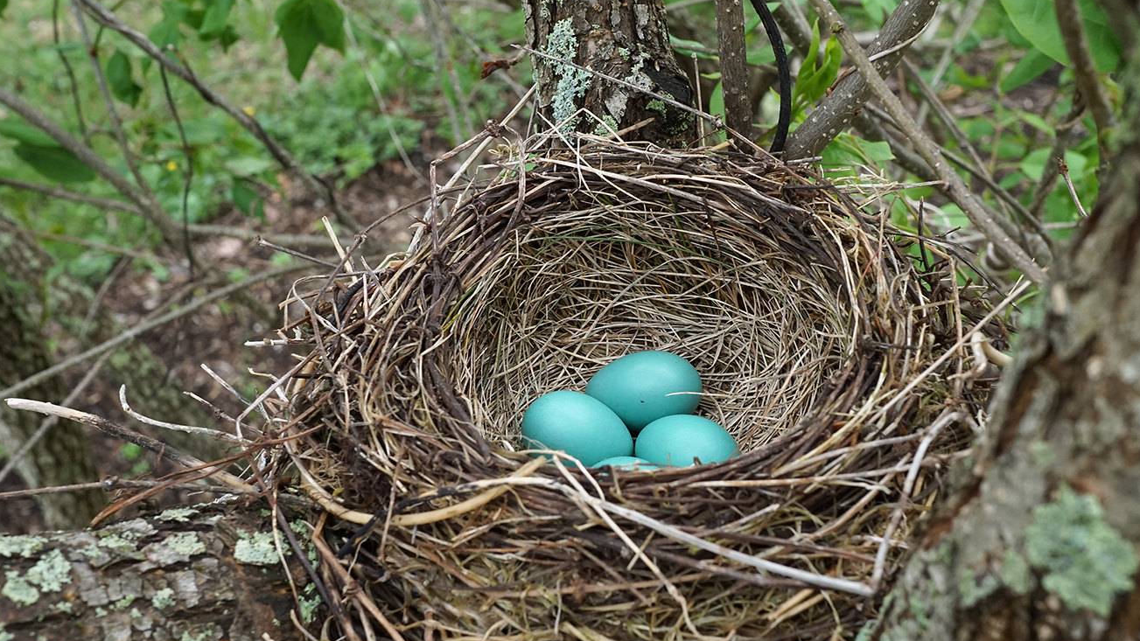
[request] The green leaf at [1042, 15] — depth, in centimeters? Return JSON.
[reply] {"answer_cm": 31.6}
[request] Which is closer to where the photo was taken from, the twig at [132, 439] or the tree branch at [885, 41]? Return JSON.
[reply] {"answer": "twig"}
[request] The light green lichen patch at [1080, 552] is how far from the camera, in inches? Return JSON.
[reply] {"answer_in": 7.9}
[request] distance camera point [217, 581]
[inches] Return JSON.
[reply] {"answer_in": 11.6}
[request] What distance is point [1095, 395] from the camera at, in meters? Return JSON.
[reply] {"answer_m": 0.194}
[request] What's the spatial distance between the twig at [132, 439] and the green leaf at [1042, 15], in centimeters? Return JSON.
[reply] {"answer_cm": 27.3}
